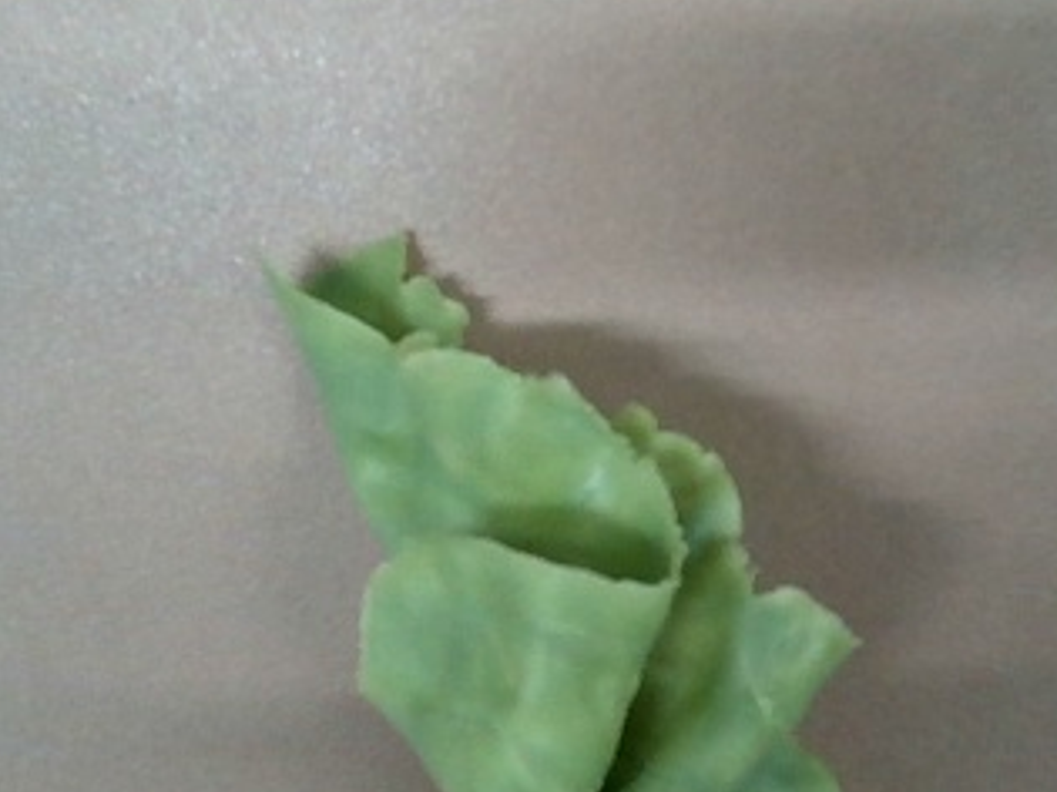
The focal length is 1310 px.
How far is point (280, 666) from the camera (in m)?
0.177
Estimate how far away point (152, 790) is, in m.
0.182
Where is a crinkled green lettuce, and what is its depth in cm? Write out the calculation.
Location: (588, 669)
Endpoints: (405, 736), (732, 490)
Apparent size = sqrt((732 - 405)**2 + (736 - 490)**2) = 409 px
Actual size ~ 4.7 cm
Distance from the camera = focal length * actual size / apparent size = 1310 * 4.7 / 409 = 15.1 cm
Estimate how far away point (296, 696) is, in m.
0.177
